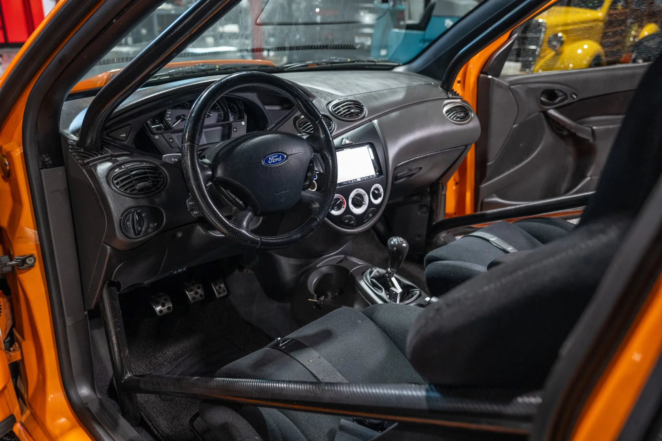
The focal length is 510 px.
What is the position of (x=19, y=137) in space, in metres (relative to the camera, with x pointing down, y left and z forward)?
(-0.19, 0.72, 1.18)

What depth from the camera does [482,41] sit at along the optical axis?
2125 millimetres

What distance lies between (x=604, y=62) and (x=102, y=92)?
2211 millimetres

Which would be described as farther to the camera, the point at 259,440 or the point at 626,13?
the point at 626,13

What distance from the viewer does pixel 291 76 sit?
2078mm

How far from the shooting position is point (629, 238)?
485 mm

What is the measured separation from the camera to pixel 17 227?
1282mm

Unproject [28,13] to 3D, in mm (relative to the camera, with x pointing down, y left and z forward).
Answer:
(-1486, 2173, 3695)

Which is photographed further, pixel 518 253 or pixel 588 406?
pixel 518 253

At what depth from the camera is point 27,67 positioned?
3.46 feet

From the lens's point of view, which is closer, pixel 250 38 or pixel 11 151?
pixel 11 151

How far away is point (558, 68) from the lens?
2.40m

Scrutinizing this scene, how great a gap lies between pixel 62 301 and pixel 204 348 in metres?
0.72

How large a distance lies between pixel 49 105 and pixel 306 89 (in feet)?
3.16

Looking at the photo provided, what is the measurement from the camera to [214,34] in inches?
88.6

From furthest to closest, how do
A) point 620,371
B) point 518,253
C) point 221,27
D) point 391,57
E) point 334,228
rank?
point 391,57, point 221,27, point 334,228, point 518,253, point 620,371

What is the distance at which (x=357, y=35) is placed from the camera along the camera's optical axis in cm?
260

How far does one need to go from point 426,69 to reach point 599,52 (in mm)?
794

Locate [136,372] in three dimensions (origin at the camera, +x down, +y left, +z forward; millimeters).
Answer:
(544, 695, 1841)

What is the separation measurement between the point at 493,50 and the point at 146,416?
6.56ft

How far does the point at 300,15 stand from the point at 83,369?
5.62 ft

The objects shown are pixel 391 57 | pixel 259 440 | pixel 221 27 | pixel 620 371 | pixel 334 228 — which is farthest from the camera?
pixel 391 57

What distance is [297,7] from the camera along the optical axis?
2.32 metres
